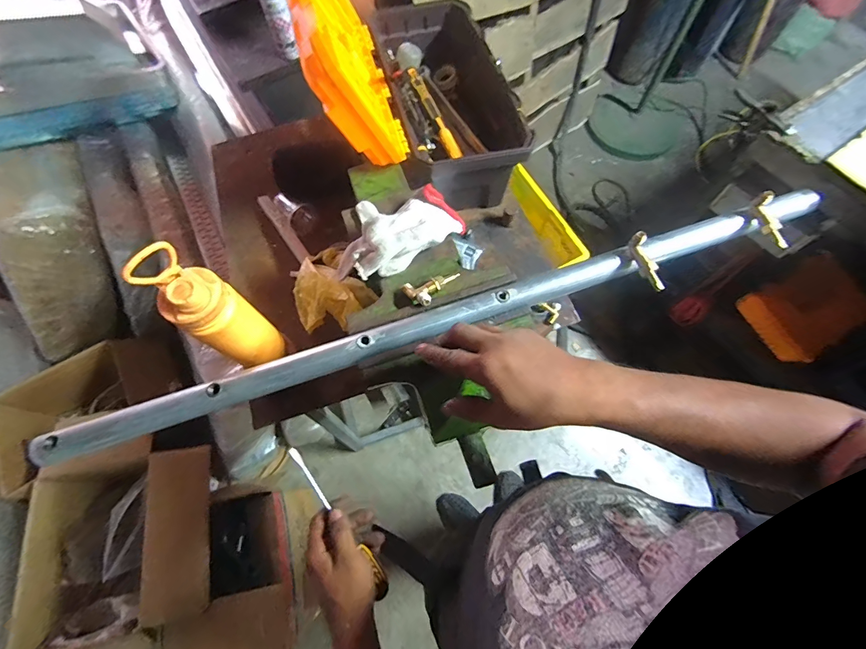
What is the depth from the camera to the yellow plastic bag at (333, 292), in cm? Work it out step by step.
Edge pixels: (300, 266), (347, 330)
Physical span across the line of sight ~ 13.4 cm
Span in the image = sqrt((347 - 300)**2 + (330 - 266)**2) = 79 px
Focal length ~ 390 px
Distance = focal length * physical span / span in the image = 390 * 13.4 / 79 = 66.2 cm
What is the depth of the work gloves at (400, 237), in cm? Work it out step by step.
Edge pixels: (339, 260), (466, 228)
Physical span across the line of sight ~ 17.9 cm
Span in the image = sqrt((466 - 339)**2 + (260 - 228)**2) = 131 px
Distance = focal length * physical span / span in the image = 390 * 17.9 / 131 = 53.3 cm
